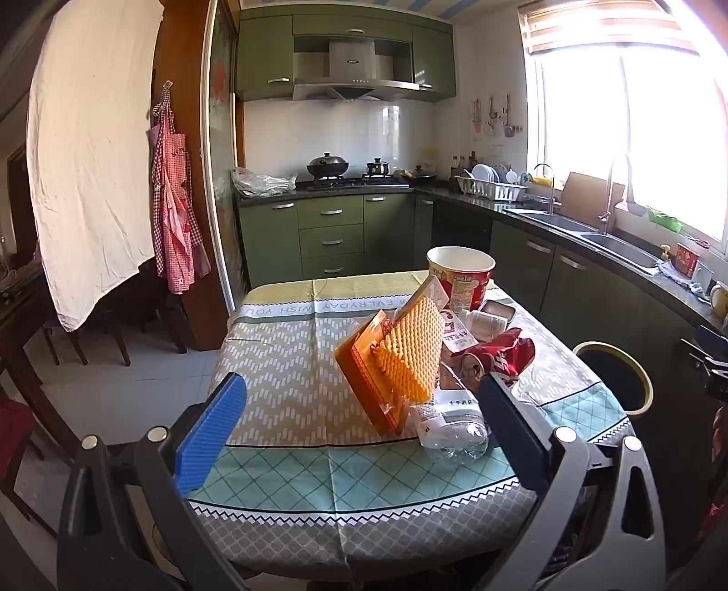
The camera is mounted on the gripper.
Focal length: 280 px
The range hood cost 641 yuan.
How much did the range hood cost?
The range hood cost 641 yuan.
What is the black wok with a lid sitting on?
The wok is on the gas stove.
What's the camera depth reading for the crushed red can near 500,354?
The camera is 0.323 m from the crushed red can near 500,354.
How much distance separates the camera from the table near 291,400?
Its depth is about 0.345 m.
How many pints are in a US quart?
There are 2 pints in a US quart.
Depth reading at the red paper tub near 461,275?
Around 0.453 m.
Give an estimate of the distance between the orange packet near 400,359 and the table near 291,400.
I get 0.167 m.
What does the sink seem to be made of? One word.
Metal
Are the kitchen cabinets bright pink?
No, they're green.
